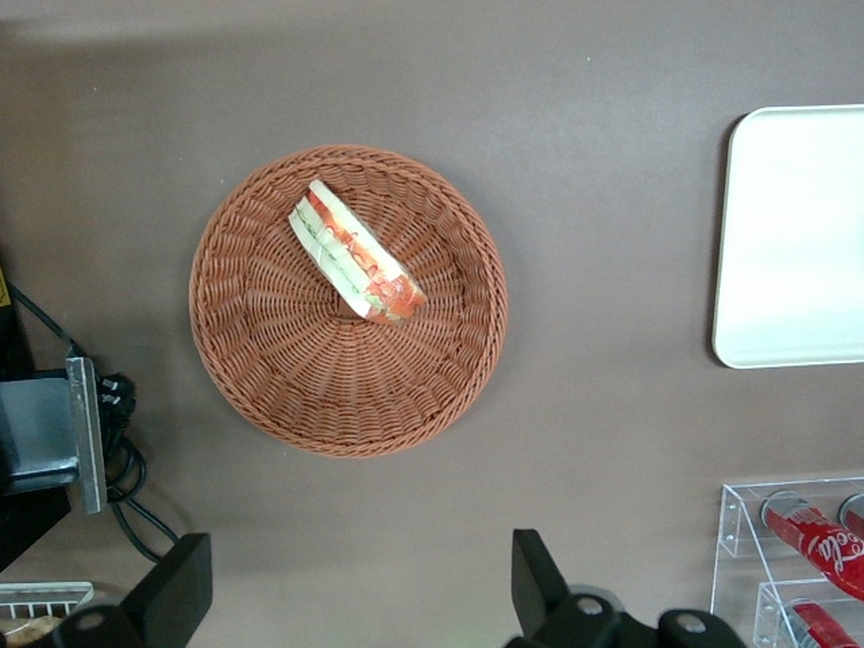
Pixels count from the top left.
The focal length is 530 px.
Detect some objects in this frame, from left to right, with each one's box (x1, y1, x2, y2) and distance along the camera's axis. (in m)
1. white plastic basket: [0, 582, 94, 620]; 0.578 m
2. brown wicker basket: [190, 146, 506, 458]; 0.526 m
3. wrapped sandwich: [289, 180, 427, 324]; 0.411 m
4. white tray: [713, 105, 864, 369]; 0.546 m
5. red soda can: [761, 491, 864, 601]; 0.519 m

